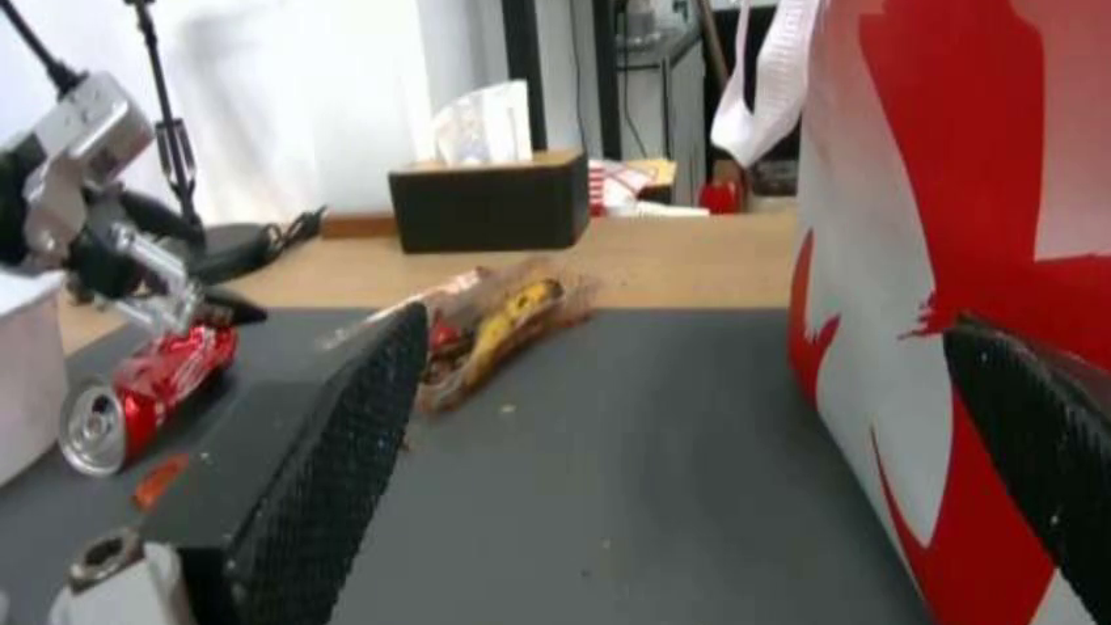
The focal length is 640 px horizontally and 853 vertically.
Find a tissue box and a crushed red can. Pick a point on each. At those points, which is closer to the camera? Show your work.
Tissue box: at (522, 206), depth ≈ 74.8 cm
Crushed red can: at (112, 418), depth ≈ 44.4 cm
Comparison: 44.4 < 74.8
Answer: crushed red can
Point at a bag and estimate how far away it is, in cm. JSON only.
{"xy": [1023, 88], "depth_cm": 17.9}
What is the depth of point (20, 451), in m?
0.456
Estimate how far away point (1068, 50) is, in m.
0.162
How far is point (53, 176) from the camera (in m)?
0.454
